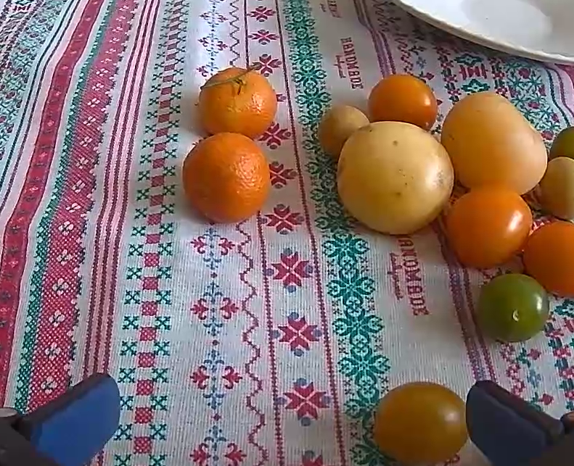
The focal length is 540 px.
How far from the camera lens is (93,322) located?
0.205 m

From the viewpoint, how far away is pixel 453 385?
190mm

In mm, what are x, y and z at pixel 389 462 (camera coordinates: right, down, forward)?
(35, 78, 171)

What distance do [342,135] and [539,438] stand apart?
180 millimetres

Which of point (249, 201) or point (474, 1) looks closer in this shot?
point (249, 201)

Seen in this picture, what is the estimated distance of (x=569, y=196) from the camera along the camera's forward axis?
0.224m

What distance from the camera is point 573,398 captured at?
7.06 inches

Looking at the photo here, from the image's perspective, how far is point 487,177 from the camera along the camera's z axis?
0.728ft

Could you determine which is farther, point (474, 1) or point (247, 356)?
point (474, 1)

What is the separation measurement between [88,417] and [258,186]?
128 mm

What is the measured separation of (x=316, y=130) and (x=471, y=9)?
16.4cm

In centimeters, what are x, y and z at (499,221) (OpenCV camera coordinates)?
(8.5, -0.5, 20.6)

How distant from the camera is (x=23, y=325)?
0.677 feet

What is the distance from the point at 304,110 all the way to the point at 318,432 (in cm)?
17.2

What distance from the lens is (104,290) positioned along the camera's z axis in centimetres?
21.3

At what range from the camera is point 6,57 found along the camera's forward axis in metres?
0.327

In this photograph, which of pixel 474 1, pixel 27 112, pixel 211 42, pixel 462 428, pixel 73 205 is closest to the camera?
pixel 462 428

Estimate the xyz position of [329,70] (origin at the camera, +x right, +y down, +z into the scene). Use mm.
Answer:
(24, -93, 300)

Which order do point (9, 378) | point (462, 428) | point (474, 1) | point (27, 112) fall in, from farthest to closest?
point (474, 1) → point (27, 112) → point (9, 378) → point (462, 428)

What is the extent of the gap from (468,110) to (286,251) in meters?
0.102

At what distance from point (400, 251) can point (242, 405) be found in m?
0.092

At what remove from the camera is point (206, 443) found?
0.173 m

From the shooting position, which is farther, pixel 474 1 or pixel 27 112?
pixel 474 1
